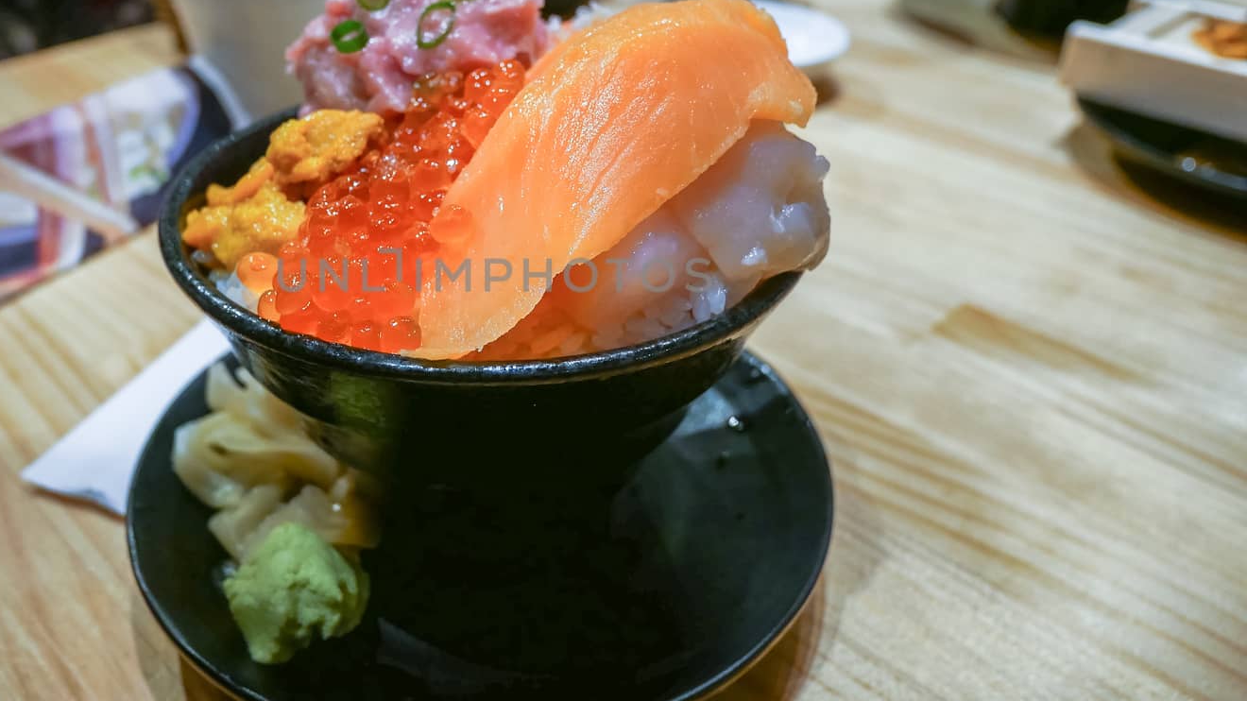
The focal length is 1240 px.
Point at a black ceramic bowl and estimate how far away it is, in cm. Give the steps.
Position in the image: (465, 401)
Opposite edges: (170, 268), (669, 432)
Span in the image = sqrt((669 - 170)^2 + (432 - 268)^2) = 525 px
Actual span: about 9.6 cm
Depth = focal length * actual span / span in the image = 1240 * 9.6 / 525 = 22.7 cm
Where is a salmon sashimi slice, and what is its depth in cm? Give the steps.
Position in the image: (602, 151)
Opposite edges: (418, 353), (762, 12)
Span in the image = sqrt((762 - 418)^2 + (353 - 12)^2) = 484 px
Actual span: about 8.8 cm
Depth = focal length * actual span / span in the image = 1240 * 8.8 / 484 = 22.5 cm
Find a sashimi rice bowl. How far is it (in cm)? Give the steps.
Position in the image: (501, 215)
Opposite edges: (174, 275), (818, 157)
Span in the image = sqrt((818 - 174)^2 + (275 - 157)^2) = 655 px
Actual span: about 12.1 cm
Depth = focal length * actual span / span in the image = 1240 * 12.1 / 655 = 22.9 cm
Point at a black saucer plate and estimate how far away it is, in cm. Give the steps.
Position in the image: (528, 595)
Opposite edges: (183, 649), (824, 540)
Span in the image = sqrt((824 - 183)^2 + (649 - 540)^2) = 650 px
Actual span: about 13.5 cm
Depth = focal length * actual span / span in the image = 1240 * 13.5 / 650 = 25.8 cm
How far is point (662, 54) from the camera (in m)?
0.229
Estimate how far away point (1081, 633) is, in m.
0.261
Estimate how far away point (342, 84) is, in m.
0.268
